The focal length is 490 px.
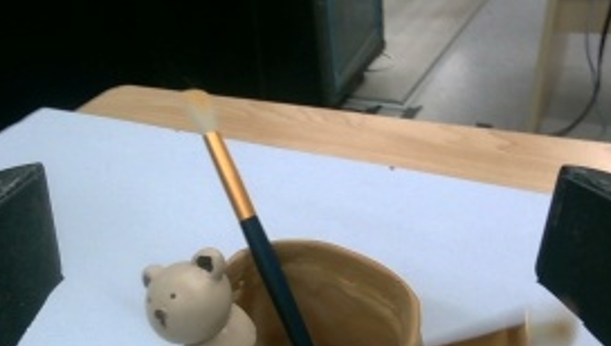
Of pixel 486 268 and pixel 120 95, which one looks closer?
pixel 486 268

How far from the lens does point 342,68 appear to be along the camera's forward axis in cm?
179.4

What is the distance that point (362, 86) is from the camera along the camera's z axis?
6.470 feet

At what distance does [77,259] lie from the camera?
1.012 ft

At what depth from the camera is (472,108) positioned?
1.712 metres

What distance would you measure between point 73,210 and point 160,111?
189mm

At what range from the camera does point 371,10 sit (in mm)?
1981

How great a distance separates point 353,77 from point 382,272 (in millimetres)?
1826

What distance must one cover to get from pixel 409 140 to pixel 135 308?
253 mm

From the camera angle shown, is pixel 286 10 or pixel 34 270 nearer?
pixel 34 270

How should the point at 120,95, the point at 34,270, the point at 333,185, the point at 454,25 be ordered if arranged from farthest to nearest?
the point at 454,25 → the point at 120,95 → the point at 333,185 → the point at 34,270

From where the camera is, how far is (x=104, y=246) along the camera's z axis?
31.7cm

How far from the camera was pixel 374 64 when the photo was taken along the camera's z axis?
212.4 centimetres

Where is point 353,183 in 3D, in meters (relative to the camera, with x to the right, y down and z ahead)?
(0.033, 0.007, 0.339)

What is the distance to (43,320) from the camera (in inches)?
10.57

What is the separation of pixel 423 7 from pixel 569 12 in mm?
1401

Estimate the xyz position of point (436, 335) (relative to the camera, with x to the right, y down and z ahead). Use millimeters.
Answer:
(62, 77, 232)

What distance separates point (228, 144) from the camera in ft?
1.331

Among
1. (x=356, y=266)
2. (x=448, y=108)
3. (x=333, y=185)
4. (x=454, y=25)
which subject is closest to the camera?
(x=356, y=266)

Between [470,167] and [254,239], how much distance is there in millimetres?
242

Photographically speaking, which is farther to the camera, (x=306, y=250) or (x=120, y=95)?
(x=120, y=95)

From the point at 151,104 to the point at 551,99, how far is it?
5.035 ft

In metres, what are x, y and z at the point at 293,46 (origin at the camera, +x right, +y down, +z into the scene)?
(-0.040, -0.380, 1.490)
